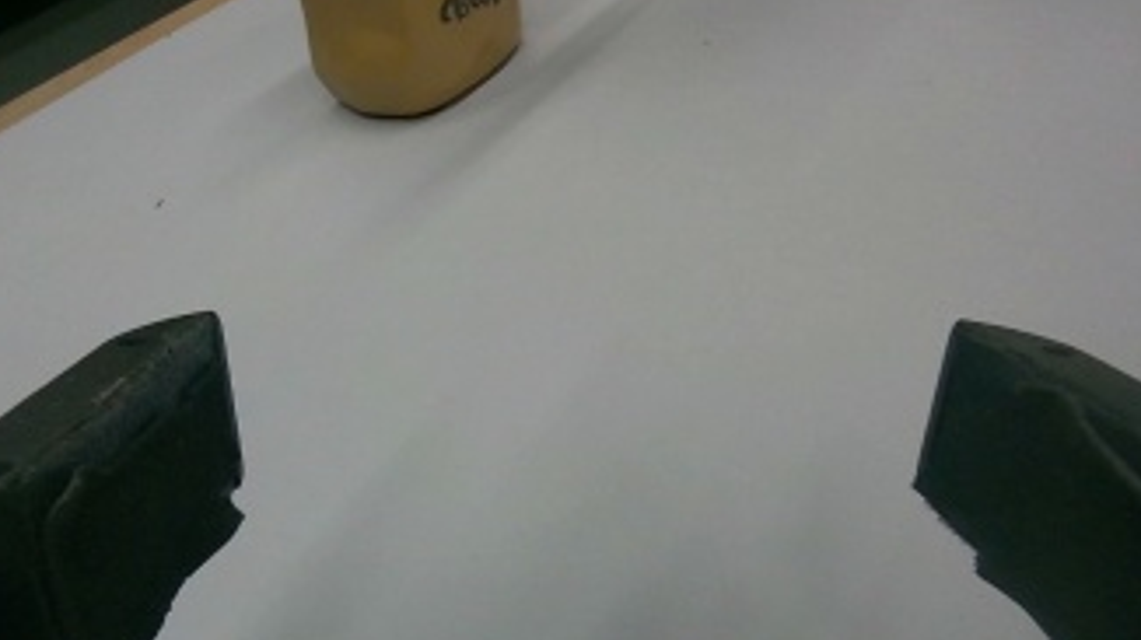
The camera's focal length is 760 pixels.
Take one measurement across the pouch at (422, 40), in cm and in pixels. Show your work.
Actual span ~ 7.9 cm
Edges: (309, 40), (519, 40)
Span in pixels = 519 - 309 = 210 px
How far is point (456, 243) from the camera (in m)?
0.23
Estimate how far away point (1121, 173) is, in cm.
19.5
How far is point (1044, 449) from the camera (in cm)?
7.6
